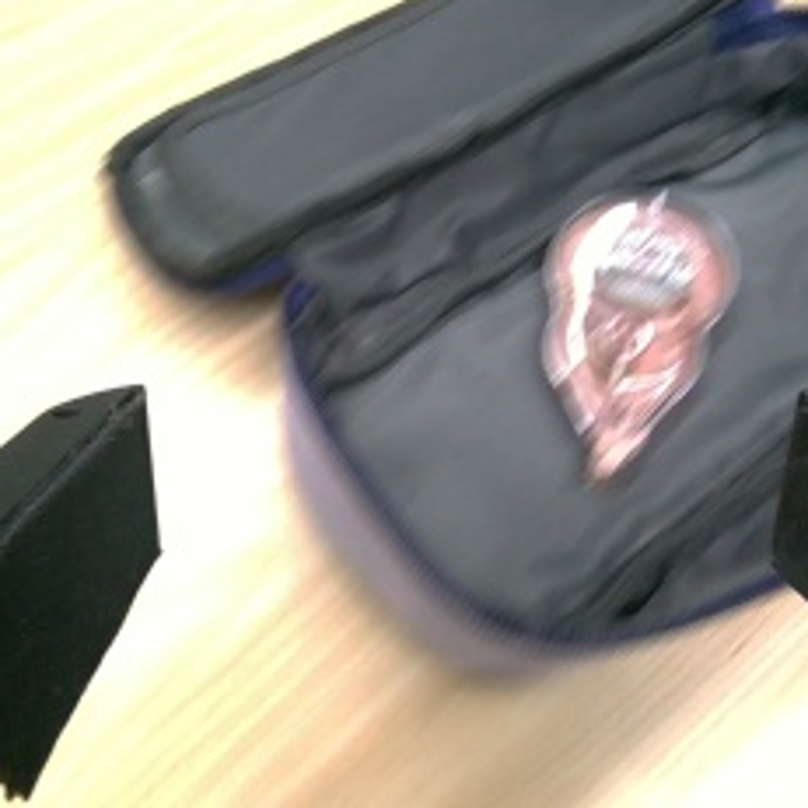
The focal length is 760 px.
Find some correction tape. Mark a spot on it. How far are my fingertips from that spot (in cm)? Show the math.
Where the fingertips would meet: pixel (463, 439), depth ≈ 11.4 cm
Correction tape: pixel (641, 257), depth ≈ 23.2 cm
Ahead = object depth − fingertip depth = 23.2 − 11.4 = 11.8 cm
Right of the fingertips ≈ 6.4 cm
Down from the fingertips ≈ -4.8 cm
Total distance = √(ahead² + right² + down²) = √(11.8² + 6.4² + (-4.8)²) = 14.3 cm
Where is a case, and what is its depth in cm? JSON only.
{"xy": [376, 176], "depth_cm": 21.2}
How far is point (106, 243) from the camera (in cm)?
25.6
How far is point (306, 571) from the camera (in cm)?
20.3
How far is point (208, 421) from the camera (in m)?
0.224
